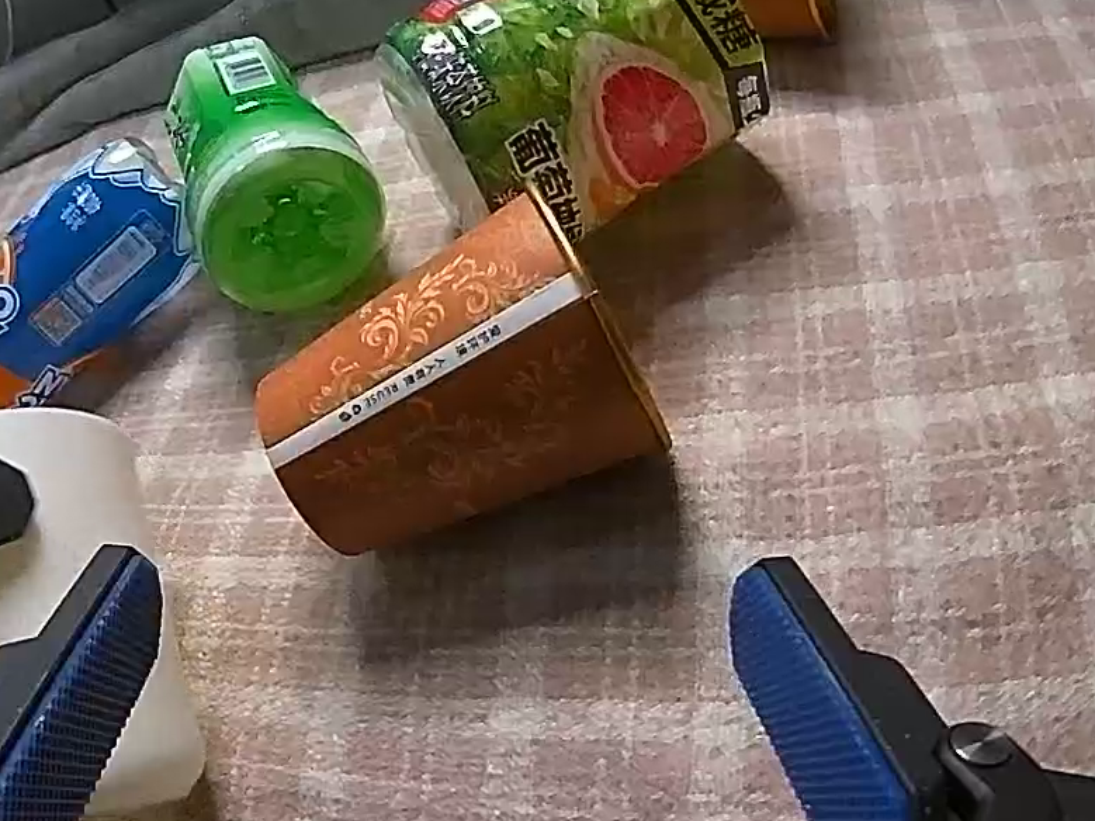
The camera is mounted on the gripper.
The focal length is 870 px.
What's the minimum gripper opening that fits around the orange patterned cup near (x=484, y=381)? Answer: About 5.6 centimetres, judging by the image.
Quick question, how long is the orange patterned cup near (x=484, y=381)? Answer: Looks like 8.1 centimetres.
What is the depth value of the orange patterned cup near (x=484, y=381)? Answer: It's 18.0 centimetres away.
